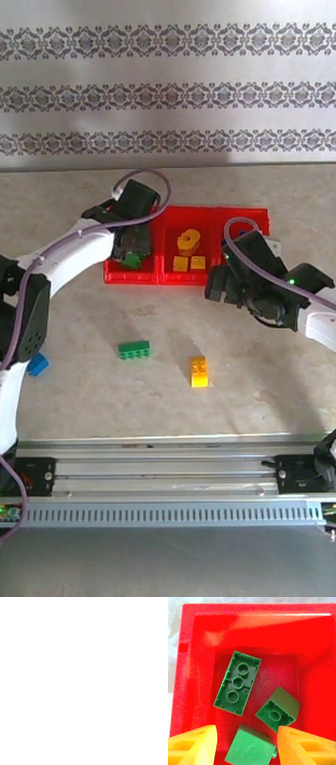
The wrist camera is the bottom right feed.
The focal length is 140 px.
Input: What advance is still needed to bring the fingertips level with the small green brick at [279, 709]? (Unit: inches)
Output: around 1.7 in
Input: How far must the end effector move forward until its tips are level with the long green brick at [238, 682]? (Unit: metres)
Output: around 0.065 m
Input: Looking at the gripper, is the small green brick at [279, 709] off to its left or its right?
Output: right
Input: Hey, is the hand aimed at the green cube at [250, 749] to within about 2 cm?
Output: no
